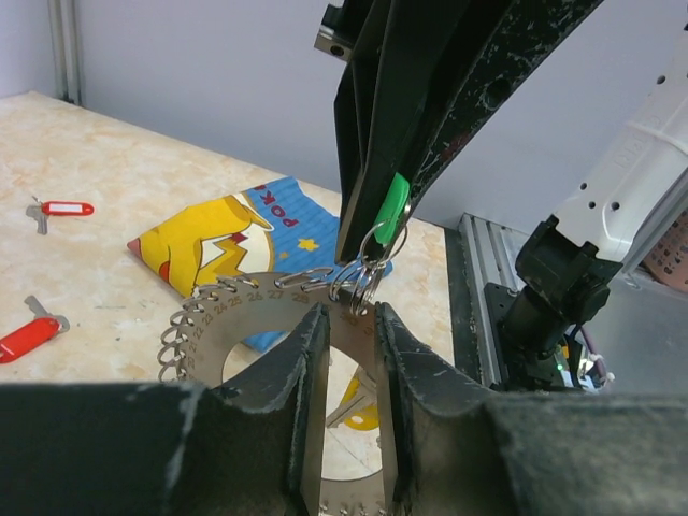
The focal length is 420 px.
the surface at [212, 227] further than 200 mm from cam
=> yes
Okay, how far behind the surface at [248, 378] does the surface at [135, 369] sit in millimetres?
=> 248
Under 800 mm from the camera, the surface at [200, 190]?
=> yes
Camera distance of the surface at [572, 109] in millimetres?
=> 640
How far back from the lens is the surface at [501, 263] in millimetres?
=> 643
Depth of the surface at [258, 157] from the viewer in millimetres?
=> 752
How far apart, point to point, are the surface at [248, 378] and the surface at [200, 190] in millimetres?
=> 535
